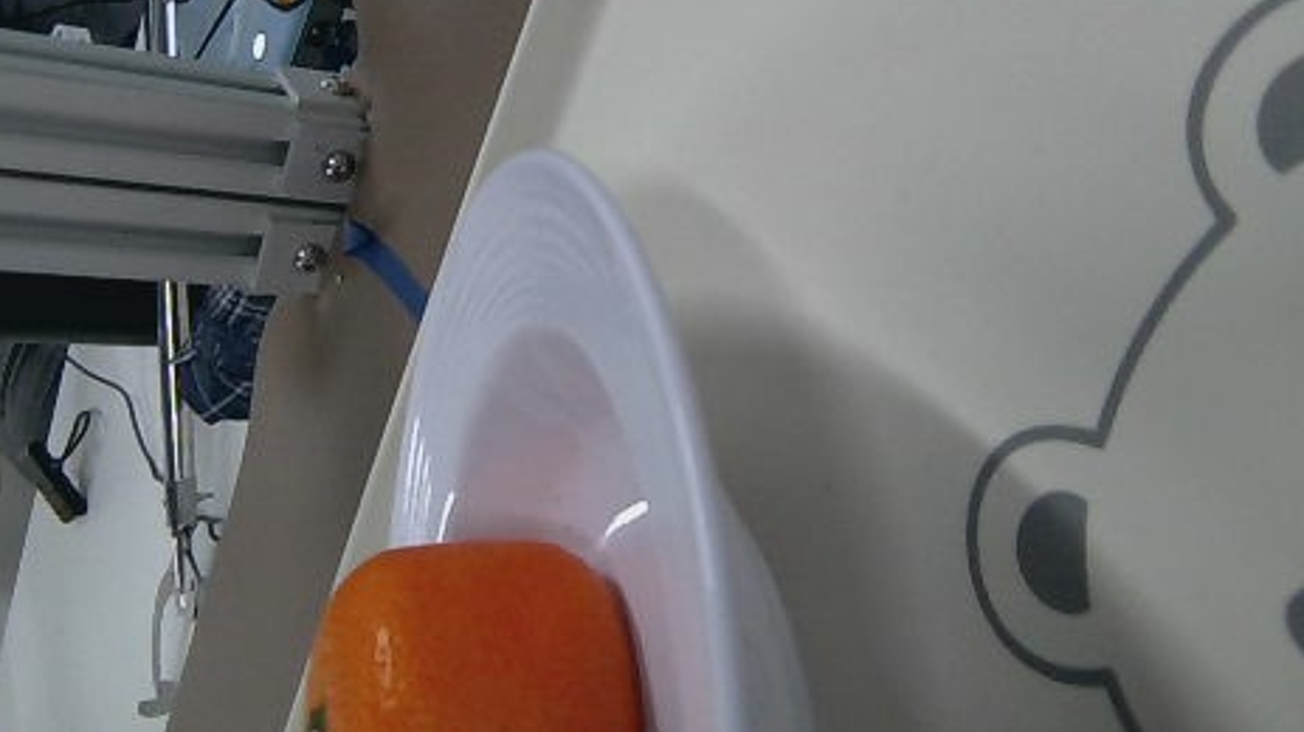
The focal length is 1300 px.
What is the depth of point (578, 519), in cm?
24.2
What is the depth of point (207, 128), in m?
0.378
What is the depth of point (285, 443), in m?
0.437
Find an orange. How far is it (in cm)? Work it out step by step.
Position in the image: (471, 682)
Edge pixels: (308, 723), (640, 723)
Span in the image = 640 − 308 = 332 px
Actual span ≈ 5.1 cm
Distance from the camera = focal length × actual span / span in the image = 1300 × 5.1 / 332 = 20.0 cm
